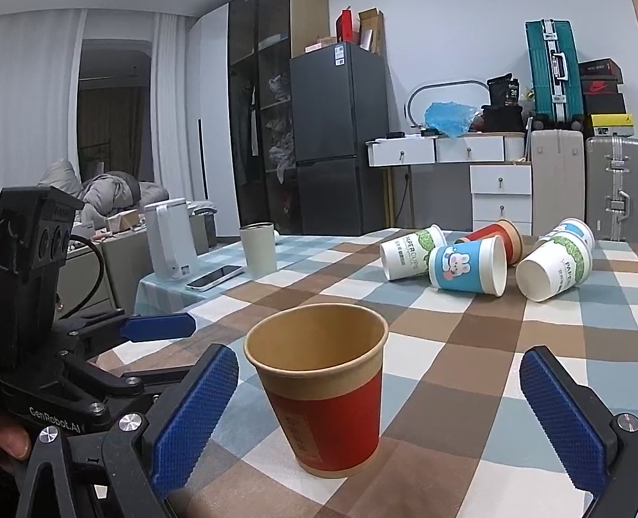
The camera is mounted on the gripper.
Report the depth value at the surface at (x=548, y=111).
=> 54.8 inches from the camera.
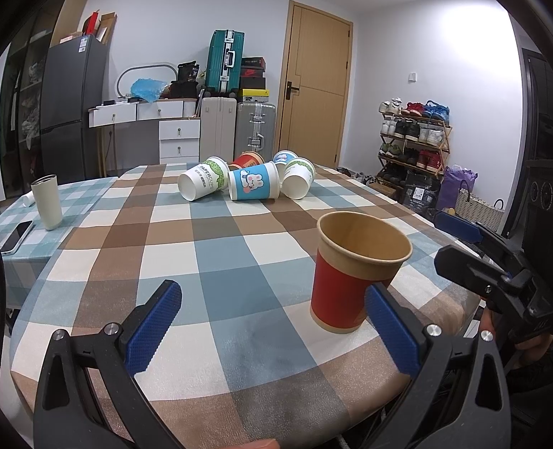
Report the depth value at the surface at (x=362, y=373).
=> 5.1 inches from the camera.
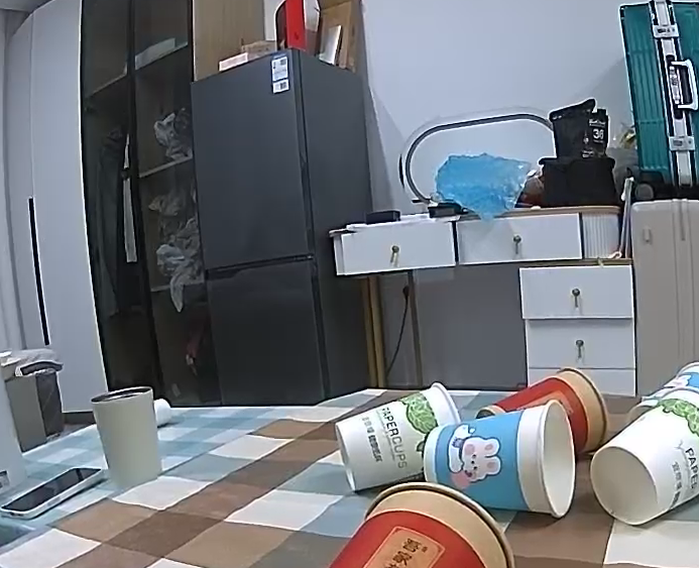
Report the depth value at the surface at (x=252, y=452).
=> 22.9 inches from the camera.
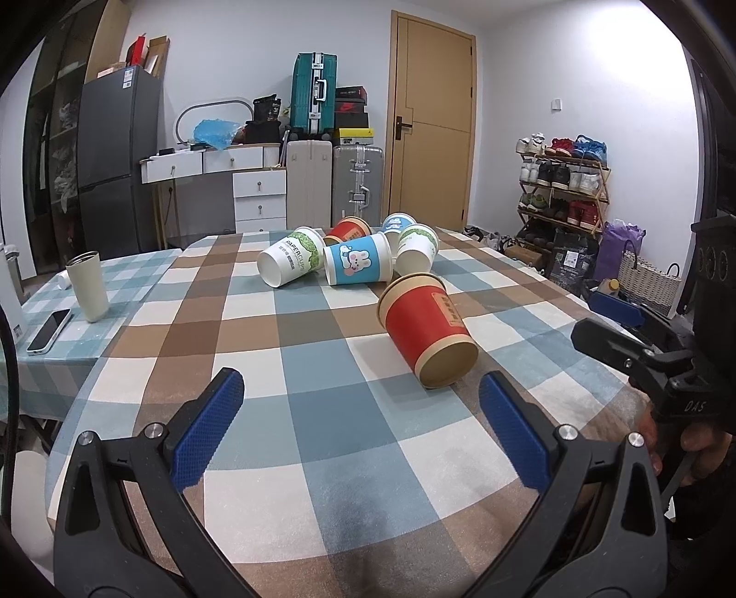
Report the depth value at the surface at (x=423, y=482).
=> 5.6 inches from the camera.
